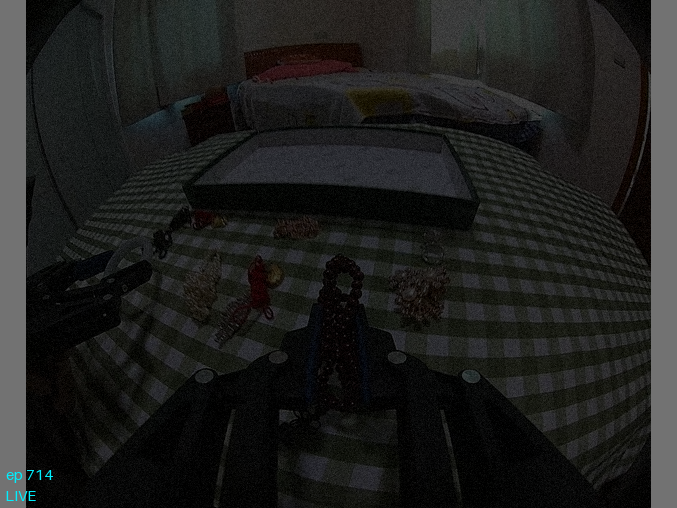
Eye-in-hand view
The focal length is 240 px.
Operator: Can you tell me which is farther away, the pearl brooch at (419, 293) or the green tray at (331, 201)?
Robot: The green tray, I'd say.
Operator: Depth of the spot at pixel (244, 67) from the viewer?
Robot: About 66.8 inches.
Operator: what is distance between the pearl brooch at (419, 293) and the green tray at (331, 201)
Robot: ~4.7 inches
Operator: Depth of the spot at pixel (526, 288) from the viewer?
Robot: It's roughly 6.1 inches from the lens.
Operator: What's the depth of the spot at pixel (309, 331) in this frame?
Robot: About 3.7 inches.
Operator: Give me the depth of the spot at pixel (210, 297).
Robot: Looks like 6.5 inches.
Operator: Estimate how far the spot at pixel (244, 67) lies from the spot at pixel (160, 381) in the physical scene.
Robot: They're about 102.0 inches apart.
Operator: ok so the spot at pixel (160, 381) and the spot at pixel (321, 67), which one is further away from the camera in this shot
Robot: That's the spot at pixel (321, 67).
